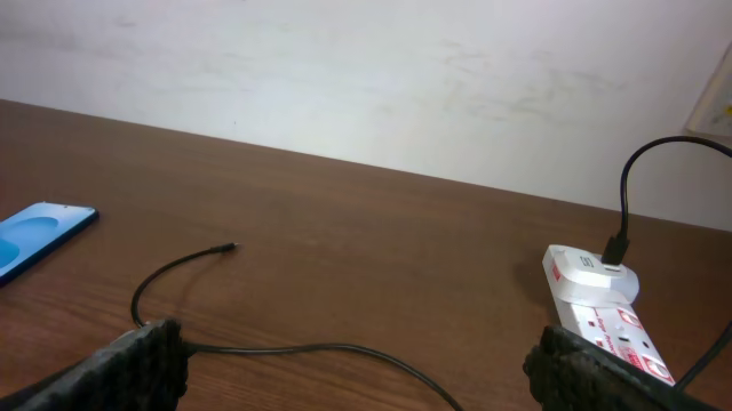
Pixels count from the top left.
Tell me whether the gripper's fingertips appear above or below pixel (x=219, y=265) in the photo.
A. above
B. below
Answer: B
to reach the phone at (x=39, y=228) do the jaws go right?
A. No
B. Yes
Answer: A
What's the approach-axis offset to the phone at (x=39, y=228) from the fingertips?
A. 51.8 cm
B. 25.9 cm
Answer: B
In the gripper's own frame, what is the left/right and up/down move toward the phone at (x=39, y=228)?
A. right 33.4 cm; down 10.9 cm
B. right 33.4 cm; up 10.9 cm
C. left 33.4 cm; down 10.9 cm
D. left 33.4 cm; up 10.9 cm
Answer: C
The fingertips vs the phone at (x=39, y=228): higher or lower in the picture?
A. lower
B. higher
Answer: A
